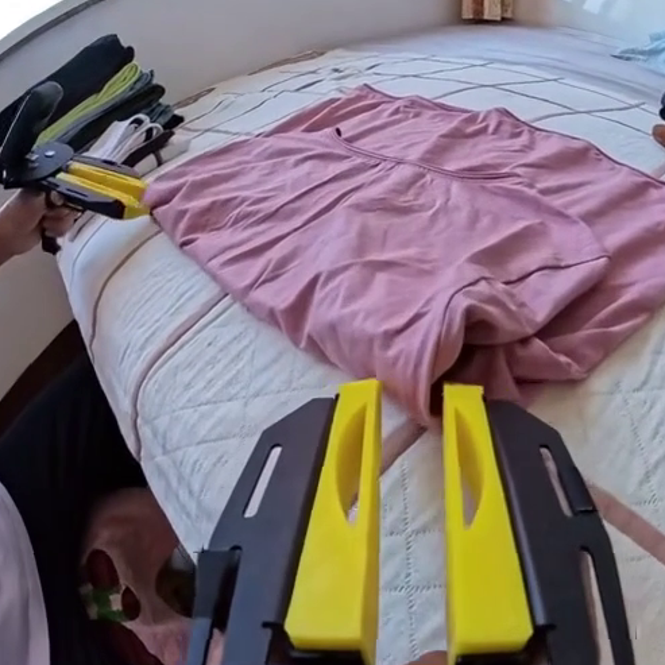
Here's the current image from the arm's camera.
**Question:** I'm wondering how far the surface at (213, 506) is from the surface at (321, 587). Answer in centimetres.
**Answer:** 17.9 centimetres or so.

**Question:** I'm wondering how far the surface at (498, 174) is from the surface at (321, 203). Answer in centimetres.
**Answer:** 17.3 centimetres or so.

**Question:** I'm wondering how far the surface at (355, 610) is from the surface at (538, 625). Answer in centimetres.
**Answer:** 3.3 centimetres or so.

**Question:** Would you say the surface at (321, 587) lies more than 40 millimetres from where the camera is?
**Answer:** Yep

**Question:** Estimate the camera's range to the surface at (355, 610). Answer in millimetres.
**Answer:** The camera is 54 millimetres from the surface at (355, 610).

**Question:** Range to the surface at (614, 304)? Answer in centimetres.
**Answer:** It's roughly 20.4 centimetres from the lens.

